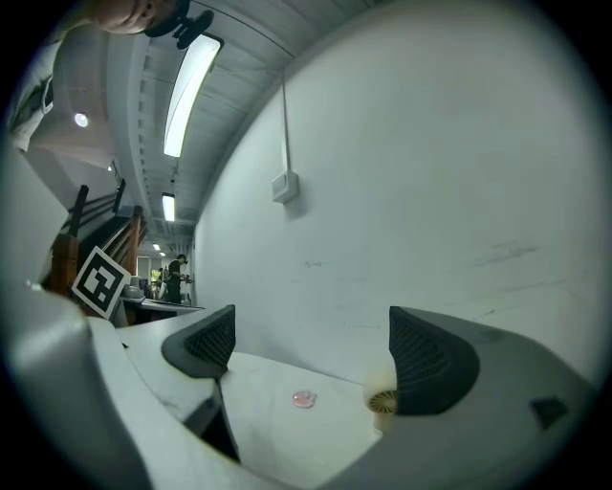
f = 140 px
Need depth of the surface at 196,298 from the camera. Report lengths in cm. 270 cm.
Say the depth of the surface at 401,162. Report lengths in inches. 10 in.
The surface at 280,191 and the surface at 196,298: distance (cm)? 364 cm.
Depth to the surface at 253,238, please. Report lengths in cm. 65 cm.
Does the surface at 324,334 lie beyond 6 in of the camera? Yes.
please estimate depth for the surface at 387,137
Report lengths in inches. 10 in.
